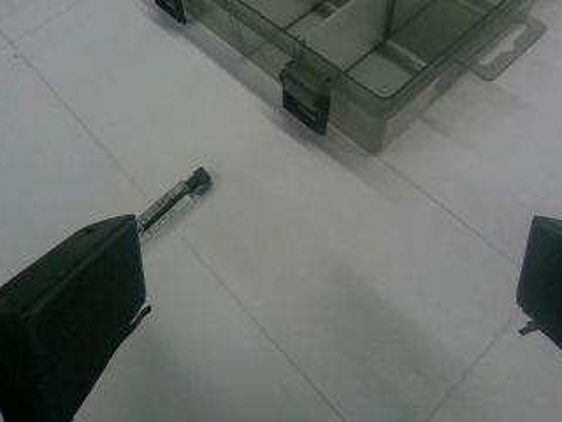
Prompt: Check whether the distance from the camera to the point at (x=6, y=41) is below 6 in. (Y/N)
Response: N

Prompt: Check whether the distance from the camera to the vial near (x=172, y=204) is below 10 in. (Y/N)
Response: Y

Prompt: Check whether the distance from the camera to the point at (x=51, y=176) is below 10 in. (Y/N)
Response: Y

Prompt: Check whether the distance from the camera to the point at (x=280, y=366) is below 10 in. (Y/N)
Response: Y

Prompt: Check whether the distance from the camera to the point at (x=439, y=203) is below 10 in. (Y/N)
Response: Y

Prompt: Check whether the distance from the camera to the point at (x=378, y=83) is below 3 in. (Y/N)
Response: N

